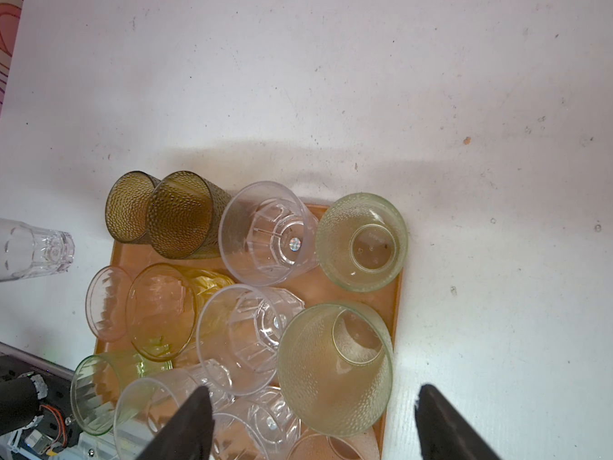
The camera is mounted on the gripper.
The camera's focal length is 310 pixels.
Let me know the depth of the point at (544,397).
25.4 centimetres
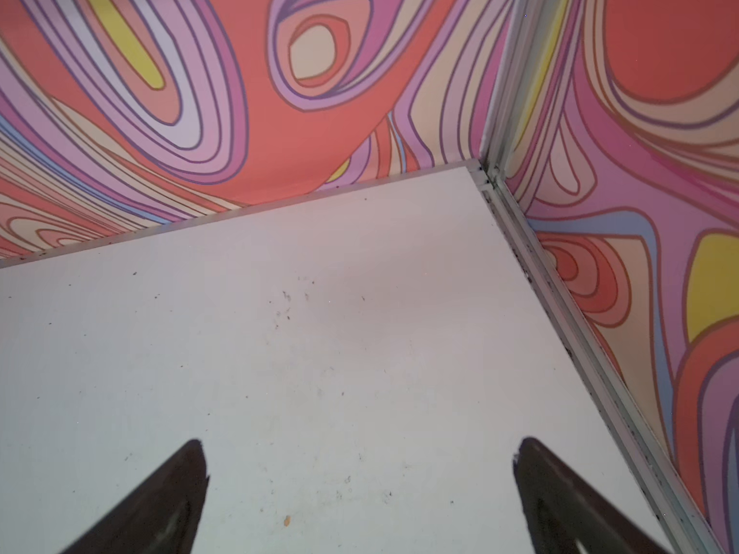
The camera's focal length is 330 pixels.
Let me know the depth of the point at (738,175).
23.5 centimetres
